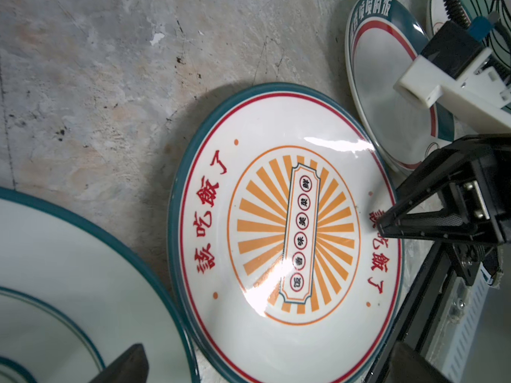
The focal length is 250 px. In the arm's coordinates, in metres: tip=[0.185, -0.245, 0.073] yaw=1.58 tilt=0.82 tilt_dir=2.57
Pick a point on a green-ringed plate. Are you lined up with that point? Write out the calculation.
Green-ringed plate: pixel (10, 290)
Where the gripper would land if lowered straight down: (217, 327)
Gap right in the picture ≈ -0.087 m
Gap up in the picture ≈ 0.022 m
Picture right, in the arm's axes = (cos(yaw), sin(yaw)) = (cos(1.58), sin(1.58)) = (-0.009, 1.000)
Picture up, in the arm's axes = (-sin(yaw), cos(yaw)) = (-1.000, -0.009)
Move = gap right × picture right + gap up × picture up = -0.087 × (-0.009, 1.000) + 0.022 × (-1.000, -0.009) = (-0.021, -0.087) m
New position = tip + move = (0.185, -0.245) + (-0.021, -0.087) = (0.164, -0.332) m
Distance to move = √((-0.021)² + (-0.087)²) = 0.089 m
Lined up (within 0.02 m)? 0.089 ≥ 0.02, so no
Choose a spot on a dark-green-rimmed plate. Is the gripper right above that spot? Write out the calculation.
Dark-green-rimmed plate: pixel (378, 66)
Where the gripper would land if lowered straight down: (217, 327)
Gap right in the picture ≈ 0.187 m
Gap up in the picture ≈ 0.235 m
Picture right, in the arm's axes = (cos(yaw), sin(yaw)) = (cos(1.58), sin(1.58)) = (-0.009, 1.000)
Picture up, in the arm's axes = (-sin(yaw), cos(yaw)) = (-1.000, -0.009)
Move = gap right × picture right + gap up × picture up = 0.187 × (-0.009, 1.000) + 0.235 × (-1.000, -0.009) = (-0.237, 0.185) m
New position = tip + move = (0.185, -0.245) + (-0.237, 0.185) = (-0.052, -0.060) m
Distance to move = √((-0.237)² + 0.185²) = 0.301 m
Lined up (within 0.02 m)? 0.301 ≥ 0.02, so no
